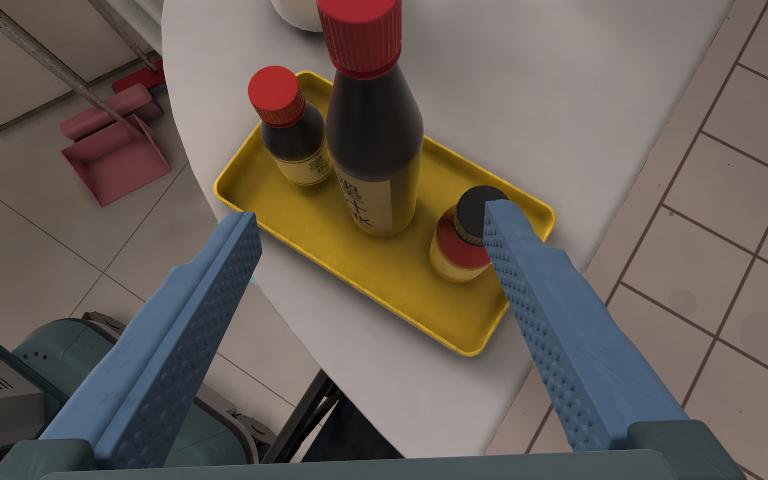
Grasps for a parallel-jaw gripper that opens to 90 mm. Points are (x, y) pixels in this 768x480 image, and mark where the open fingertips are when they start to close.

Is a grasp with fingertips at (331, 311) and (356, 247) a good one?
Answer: Yes

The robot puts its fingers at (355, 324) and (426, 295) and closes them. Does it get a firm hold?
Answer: Yes

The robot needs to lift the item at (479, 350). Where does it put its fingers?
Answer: [[363, 314], [376, 276]]

